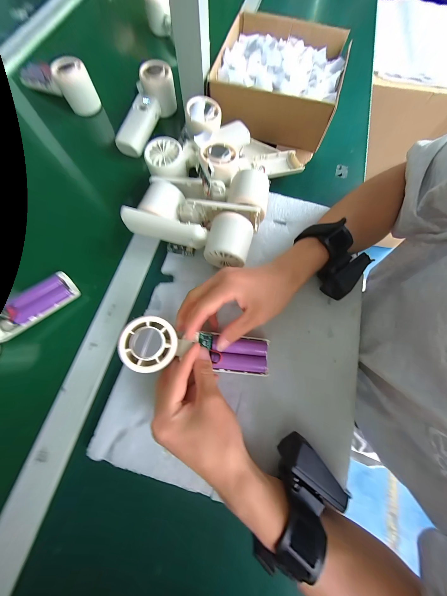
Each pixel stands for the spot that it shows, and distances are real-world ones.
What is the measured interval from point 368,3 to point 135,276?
1.132m

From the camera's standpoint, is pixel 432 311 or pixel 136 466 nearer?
pixel 432 311

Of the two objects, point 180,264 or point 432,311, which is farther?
point 180,264

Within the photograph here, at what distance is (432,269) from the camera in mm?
205

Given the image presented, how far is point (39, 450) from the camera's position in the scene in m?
0.225

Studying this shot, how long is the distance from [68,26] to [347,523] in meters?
1.228

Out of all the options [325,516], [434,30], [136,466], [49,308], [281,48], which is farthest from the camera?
[434,30]

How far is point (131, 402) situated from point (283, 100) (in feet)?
1.528

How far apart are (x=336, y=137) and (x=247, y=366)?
0.413m

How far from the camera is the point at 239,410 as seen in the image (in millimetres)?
233

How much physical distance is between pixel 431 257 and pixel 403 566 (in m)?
0.315

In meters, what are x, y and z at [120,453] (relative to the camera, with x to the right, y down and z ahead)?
(-0.111, 0.167, 0.215)

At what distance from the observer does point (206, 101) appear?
31.7cm

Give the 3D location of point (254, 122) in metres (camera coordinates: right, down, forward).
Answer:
(0.051, -0.296, 0.336)

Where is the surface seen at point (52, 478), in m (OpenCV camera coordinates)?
(-0.183, 0.193, 0.213)

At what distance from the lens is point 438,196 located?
0.203 m

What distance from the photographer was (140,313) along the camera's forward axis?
10.84 inches

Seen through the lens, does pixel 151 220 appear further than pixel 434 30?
No

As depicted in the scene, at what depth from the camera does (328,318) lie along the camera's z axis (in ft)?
0.878

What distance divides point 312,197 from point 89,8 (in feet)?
2.798

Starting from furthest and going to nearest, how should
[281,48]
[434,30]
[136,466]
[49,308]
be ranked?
[434,30], [281,48], [49,308], [136,466]

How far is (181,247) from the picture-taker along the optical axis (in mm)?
284

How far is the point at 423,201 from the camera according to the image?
21.9 cm
